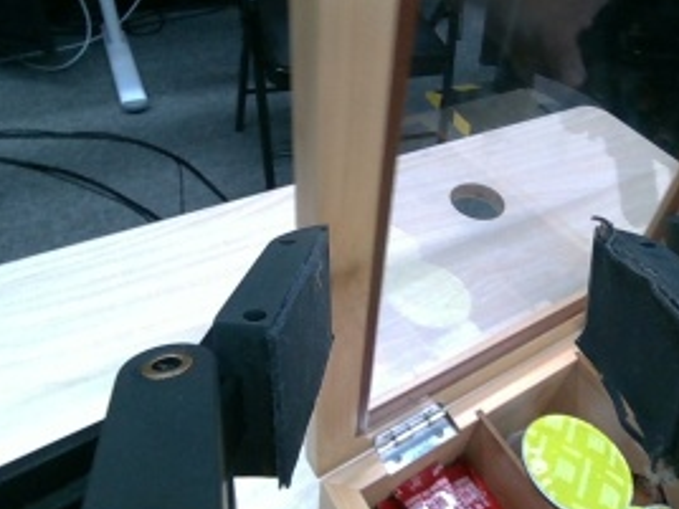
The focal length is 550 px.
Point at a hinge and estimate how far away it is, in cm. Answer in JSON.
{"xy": [409, 434], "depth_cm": 25.0}
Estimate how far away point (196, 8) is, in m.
2.063
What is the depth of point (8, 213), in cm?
121.9
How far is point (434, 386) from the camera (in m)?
0.248
